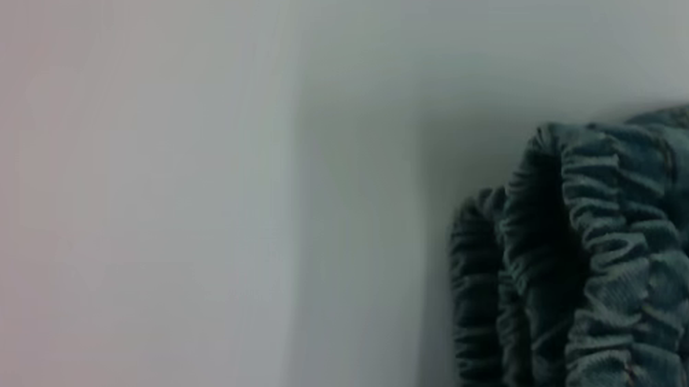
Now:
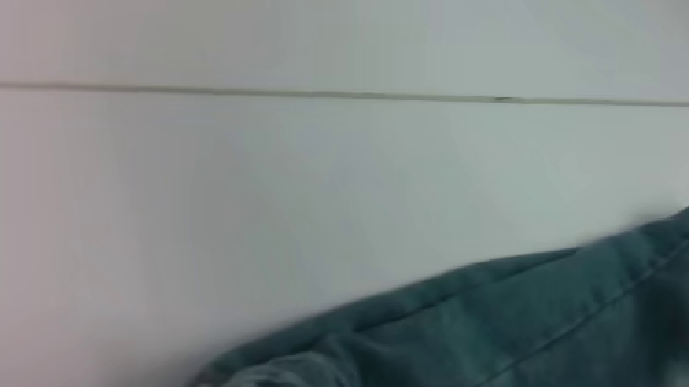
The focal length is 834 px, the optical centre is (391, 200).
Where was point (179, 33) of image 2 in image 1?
out of view
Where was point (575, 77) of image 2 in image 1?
out of view
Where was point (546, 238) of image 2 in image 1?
out of view
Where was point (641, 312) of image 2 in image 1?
out of view
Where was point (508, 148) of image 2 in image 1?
out of view
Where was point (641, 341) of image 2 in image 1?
out of view
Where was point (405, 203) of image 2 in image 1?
out of view
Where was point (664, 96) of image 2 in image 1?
out of view
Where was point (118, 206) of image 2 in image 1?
out of view
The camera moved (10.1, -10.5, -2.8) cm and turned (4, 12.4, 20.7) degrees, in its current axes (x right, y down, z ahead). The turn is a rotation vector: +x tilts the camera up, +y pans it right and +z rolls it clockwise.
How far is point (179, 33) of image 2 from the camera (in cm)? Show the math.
In image 1: out of view, so can't triangulate
Depth by eye ≈ 42.7 cm
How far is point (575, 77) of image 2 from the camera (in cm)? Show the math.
In image 1: out of view, so can't triangulate
Depth by eye ≈ 61.7 cm
